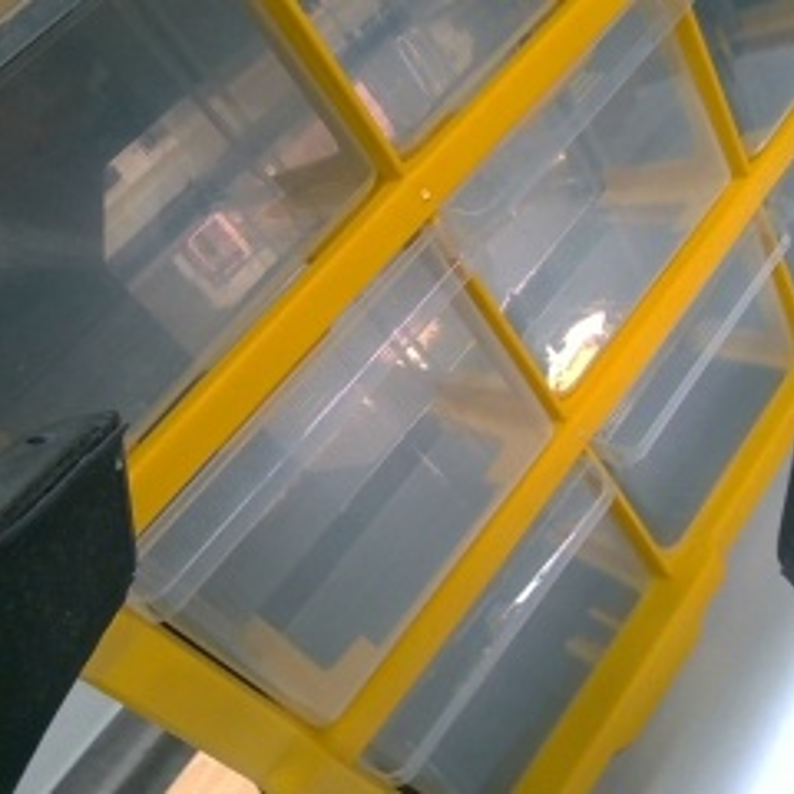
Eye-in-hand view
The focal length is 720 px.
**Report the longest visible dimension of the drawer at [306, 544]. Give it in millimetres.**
114 mm

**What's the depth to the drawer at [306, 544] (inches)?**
7.3 in

